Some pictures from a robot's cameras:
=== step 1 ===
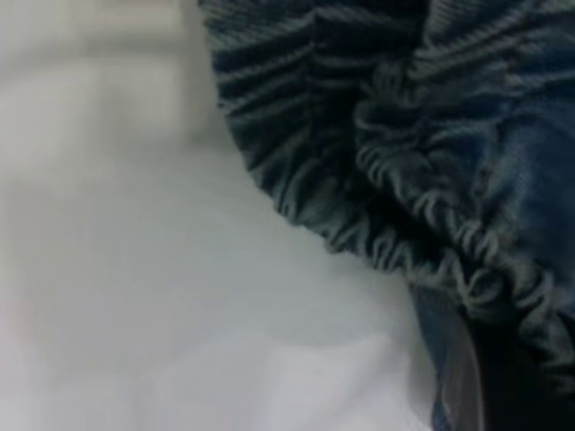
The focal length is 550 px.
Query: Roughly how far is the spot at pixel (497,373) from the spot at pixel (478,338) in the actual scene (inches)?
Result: 0.5
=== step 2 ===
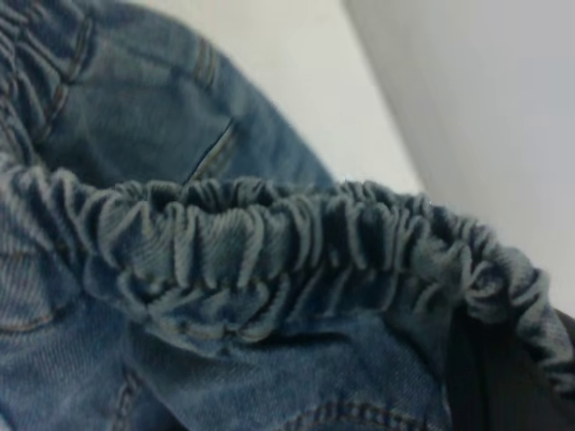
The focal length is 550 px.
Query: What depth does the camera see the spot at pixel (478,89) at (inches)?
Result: 16.9
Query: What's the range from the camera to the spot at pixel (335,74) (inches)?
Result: 15.2
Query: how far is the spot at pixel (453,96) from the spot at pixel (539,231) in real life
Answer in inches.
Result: 6.4
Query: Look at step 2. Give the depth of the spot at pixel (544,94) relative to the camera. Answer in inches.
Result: 17.0
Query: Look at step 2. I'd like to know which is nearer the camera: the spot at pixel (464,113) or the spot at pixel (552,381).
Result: spot at pixel (552,381)
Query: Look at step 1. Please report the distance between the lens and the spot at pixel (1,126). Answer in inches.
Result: 5.7
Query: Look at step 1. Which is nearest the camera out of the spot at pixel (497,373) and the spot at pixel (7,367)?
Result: spot at pixel (497,373)
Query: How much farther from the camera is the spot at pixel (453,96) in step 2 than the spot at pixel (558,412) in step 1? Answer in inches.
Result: 13.6
